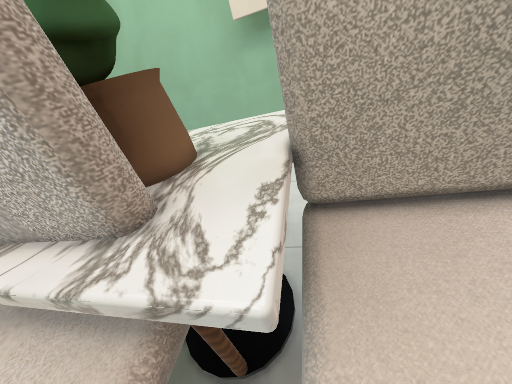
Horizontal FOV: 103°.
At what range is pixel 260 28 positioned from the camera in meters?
1.319

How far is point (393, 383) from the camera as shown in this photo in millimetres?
200

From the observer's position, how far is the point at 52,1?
0.957 ft

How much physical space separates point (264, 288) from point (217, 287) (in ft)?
0.136

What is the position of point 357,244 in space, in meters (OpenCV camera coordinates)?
(0.168, 0.087, 0.337)

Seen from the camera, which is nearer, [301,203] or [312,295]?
[312,295]

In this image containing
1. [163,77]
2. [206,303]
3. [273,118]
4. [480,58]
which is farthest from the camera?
[163,77]

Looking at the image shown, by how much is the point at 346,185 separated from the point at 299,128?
13.9 cm

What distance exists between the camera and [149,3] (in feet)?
4.427

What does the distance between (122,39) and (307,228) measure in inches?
76.88

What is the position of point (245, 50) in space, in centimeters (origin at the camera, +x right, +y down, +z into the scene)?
(-7.2, -97.4, 140.4)

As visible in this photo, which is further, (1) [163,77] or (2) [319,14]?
(1) [163,77]

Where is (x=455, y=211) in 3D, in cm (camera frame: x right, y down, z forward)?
(33.5, 3.3, 34.2)

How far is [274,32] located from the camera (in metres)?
0.281

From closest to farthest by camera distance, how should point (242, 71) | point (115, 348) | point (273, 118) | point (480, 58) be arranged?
point (480, 58), point (115, 348), point (273, 118), point (242, 71)

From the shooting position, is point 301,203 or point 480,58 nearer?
point 480,58

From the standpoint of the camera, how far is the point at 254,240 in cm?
20.9

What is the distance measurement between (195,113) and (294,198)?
112.2 cm

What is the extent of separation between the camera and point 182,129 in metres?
0.423

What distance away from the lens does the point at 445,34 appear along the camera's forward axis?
0.239 m

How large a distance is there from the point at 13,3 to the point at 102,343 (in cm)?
40.7

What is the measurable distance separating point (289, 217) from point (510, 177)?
2.934 ft

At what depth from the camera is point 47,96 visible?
0.635 feet
